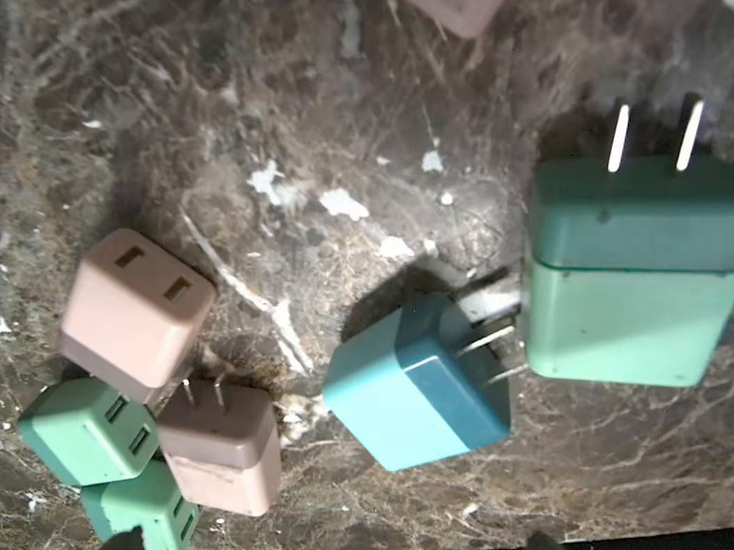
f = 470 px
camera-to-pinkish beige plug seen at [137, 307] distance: 0.148 m.
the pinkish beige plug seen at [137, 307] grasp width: 0.041 m.
